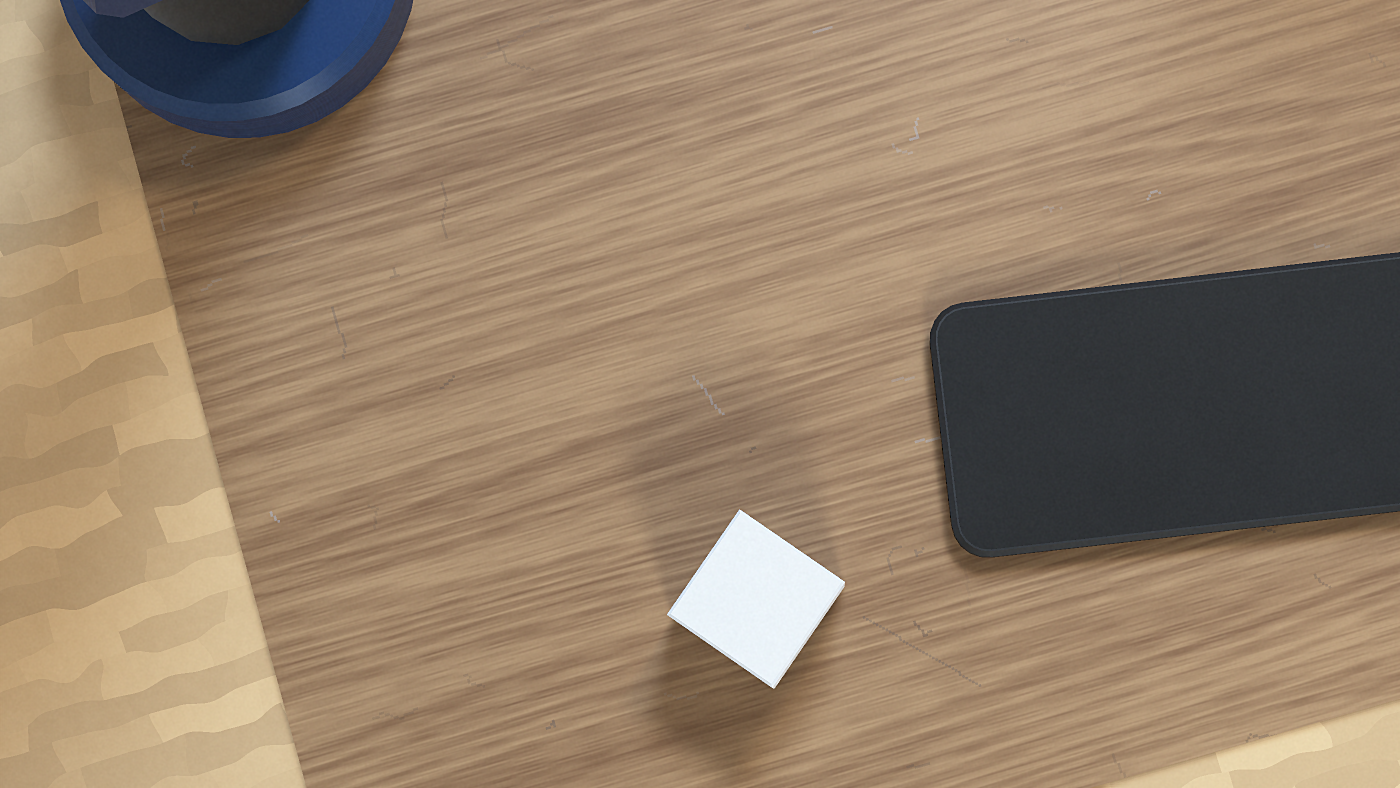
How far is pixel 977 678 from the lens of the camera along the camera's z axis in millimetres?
917

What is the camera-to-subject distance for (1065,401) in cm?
91.5

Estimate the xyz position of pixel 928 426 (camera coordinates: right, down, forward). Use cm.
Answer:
(6.3, 0.9, 92.4)

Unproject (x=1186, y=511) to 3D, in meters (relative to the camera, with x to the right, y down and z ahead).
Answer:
(0.133, 0.032, 0.910)

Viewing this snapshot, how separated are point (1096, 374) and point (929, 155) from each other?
7.7 centimetres

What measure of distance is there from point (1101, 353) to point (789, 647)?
0.120 m

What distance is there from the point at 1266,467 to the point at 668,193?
0.595 feet

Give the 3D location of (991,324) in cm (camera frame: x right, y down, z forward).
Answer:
(8.0, -1.9, 91.7)

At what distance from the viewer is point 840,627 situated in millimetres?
919

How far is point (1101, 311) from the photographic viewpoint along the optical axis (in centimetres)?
91.7

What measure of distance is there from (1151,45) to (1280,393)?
4.10 inches

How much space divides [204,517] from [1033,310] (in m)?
0.237

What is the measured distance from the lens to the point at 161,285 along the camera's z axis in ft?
3.075

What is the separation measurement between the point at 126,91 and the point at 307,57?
0.051m

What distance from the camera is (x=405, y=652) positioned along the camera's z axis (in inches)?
36.36

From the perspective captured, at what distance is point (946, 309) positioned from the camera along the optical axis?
0.920 metres

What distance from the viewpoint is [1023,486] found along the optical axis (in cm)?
91.3

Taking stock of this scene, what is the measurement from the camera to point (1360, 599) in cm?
91.5
